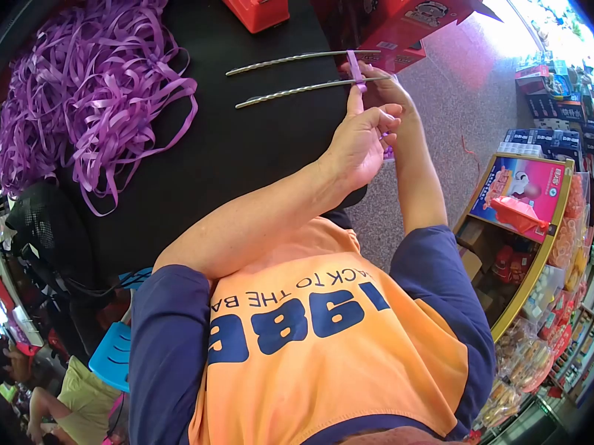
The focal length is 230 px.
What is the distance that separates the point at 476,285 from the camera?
1.116 meters

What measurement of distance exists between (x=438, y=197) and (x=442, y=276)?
0.154 meters

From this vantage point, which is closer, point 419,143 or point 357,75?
point 357,75

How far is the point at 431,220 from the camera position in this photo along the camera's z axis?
13.17 inches

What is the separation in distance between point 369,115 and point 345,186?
0.287 ft

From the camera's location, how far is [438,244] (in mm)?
281

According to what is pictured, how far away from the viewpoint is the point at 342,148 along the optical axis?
0.235m

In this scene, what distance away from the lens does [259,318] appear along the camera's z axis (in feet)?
0.671

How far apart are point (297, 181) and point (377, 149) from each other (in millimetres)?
120

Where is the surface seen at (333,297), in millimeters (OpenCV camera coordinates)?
(39, 80, 234)

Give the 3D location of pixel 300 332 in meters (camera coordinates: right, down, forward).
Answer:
(0.003, 0.096, 0.183)

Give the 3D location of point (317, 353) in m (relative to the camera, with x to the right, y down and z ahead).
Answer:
(0.018, 0.114, 0.175)

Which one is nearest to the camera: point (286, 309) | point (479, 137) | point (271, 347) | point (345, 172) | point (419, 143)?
point (271, 347)

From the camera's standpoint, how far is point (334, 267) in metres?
0.273

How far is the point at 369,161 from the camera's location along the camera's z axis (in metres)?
0.262

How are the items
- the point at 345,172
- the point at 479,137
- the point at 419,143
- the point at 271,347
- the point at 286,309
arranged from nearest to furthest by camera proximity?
1. the point at 271,347
2. the point at 286,309
3. the point at 345,172
4. the point at 419,143
5. the point at 479,137

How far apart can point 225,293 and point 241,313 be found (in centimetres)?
3.4

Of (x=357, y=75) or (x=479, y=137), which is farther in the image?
(x=479, y=137)

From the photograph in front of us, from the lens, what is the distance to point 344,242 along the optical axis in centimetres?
41.7

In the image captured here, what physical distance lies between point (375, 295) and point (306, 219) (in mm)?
116

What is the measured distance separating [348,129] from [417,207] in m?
0.196

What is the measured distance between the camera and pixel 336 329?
0.201 metres

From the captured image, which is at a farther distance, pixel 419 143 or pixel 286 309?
pixel 419 143
